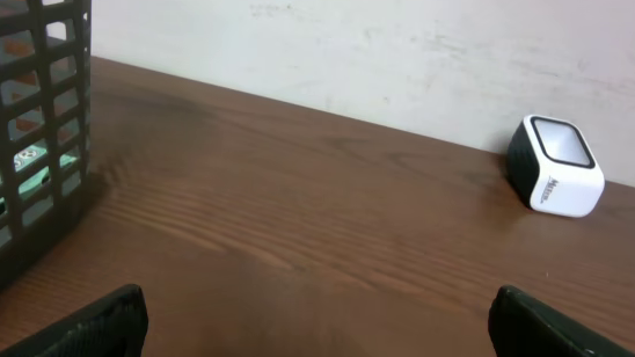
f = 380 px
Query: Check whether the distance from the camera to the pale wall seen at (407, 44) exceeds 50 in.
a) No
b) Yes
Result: a
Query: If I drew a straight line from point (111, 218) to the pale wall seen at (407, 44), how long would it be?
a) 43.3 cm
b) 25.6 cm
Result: a
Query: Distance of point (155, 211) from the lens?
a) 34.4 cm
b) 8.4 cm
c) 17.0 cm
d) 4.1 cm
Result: a
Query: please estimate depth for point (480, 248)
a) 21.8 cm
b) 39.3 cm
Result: b
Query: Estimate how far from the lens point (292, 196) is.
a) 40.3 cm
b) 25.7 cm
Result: a
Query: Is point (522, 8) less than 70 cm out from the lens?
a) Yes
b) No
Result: a
